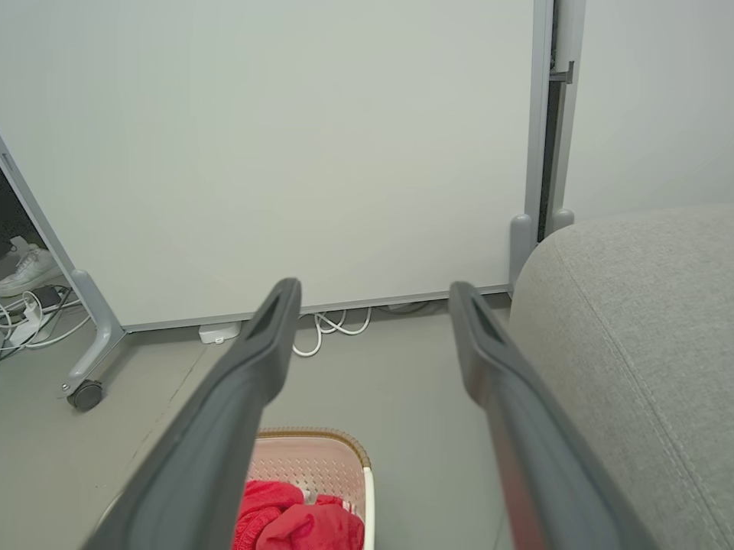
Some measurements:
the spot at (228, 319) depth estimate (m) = 0.869
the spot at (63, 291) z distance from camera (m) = 1.219
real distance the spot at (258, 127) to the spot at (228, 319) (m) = 0.443
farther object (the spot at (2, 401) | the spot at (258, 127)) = spot at (2, 401)
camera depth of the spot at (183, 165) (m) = 0.684
